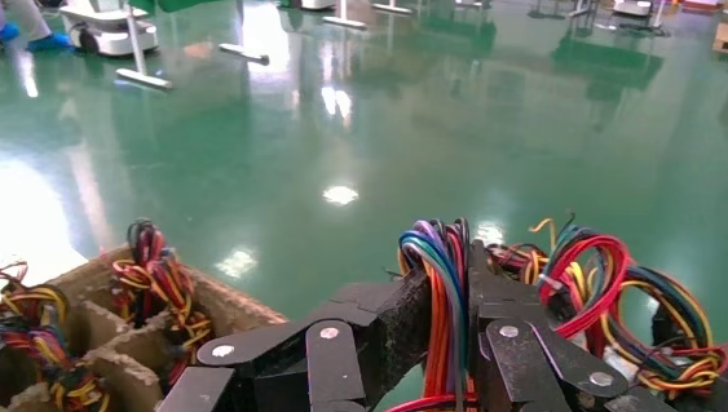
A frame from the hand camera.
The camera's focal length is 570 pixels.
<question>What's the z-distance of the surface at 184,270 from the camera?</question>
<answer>0.56m</answer>
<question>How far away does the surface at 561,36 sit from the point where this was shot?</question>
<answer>4.76m</answer>
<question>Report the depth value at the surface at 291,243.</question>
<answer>2.23m</answer>
